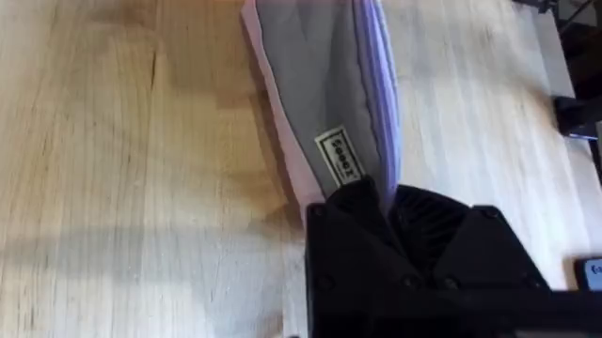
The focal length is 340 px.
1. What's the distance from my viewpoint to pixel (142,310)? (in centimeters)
About 21.3 cm.
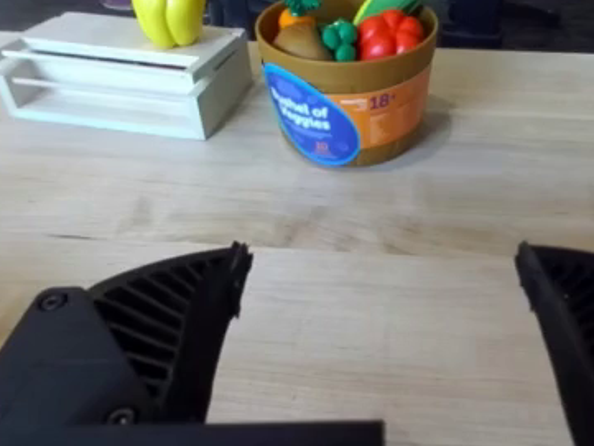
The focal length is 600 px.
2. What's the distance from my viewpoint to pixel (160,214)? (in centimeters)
About 45.1 cm.
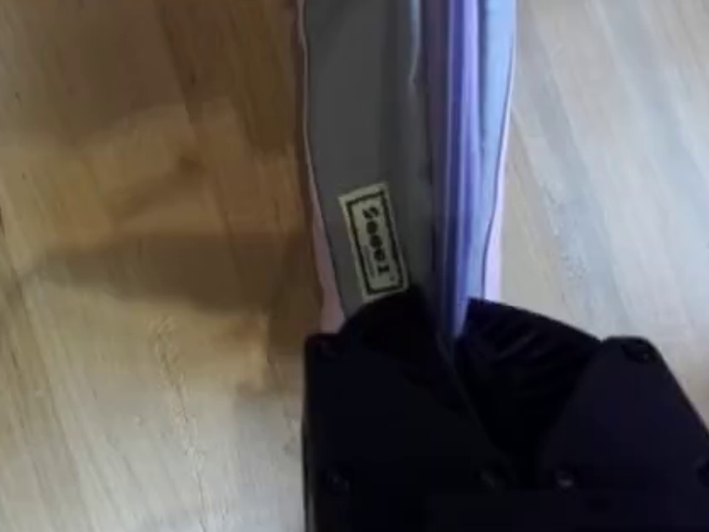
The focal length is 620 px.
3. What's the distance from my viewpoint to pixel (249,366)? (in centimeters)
About 26.4 cm.
